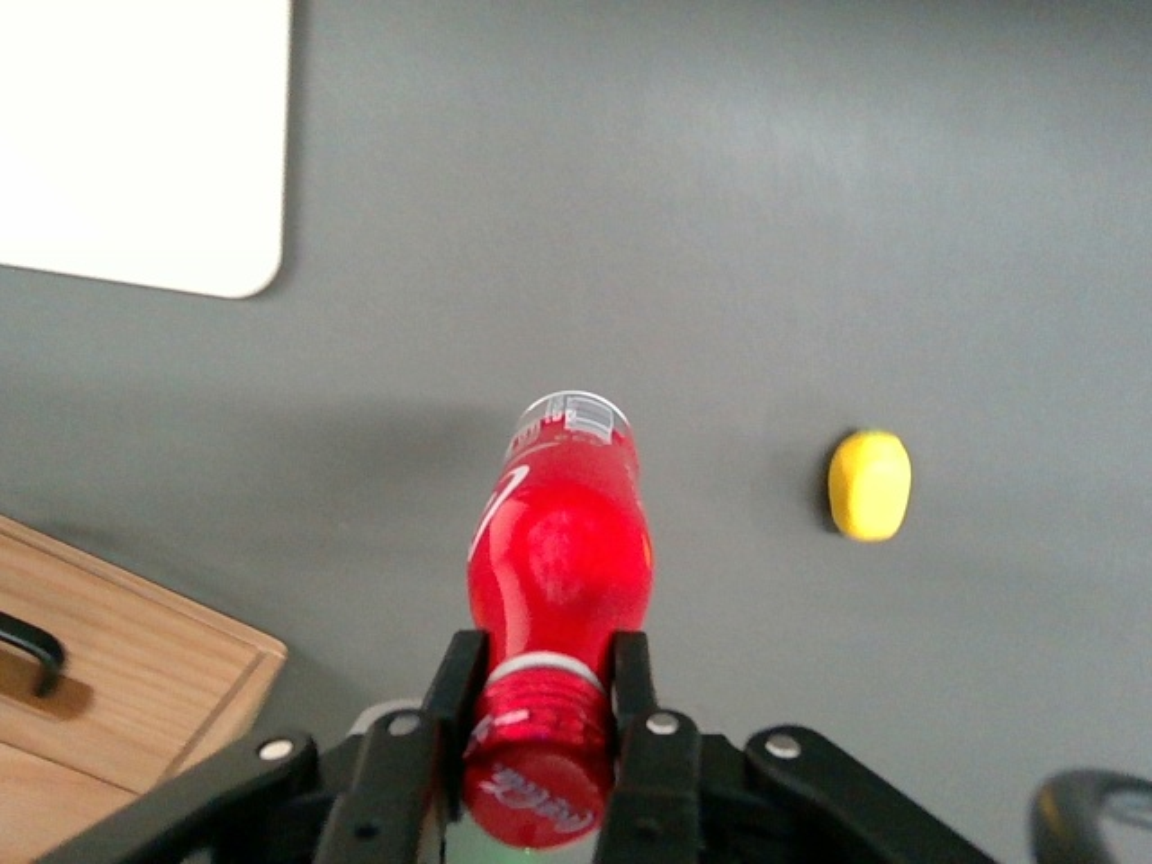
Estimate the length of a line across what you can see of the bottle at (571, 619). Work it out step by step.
True size: about 4.0 cm
Edges: (474, 618), (642, 621)
Apparent size = sqrt((642 - 474)^2 + (621 - 618)^2) = 168 px
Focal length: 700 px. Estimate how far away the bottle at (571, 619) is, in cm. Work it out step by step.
Depth = focal length * true size / apparent size = 700 * 4.0 / 168 = 16.7 cm
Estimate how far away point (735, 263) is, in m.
0.478
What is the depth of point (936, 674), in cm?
57.3
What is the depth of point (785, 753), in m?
0.099
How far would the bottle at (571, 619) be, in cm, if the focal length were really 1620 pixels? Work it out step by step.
Depth = focal length * true size / apparent size = 1620 * 4.0 / 168 = 38.6 cm
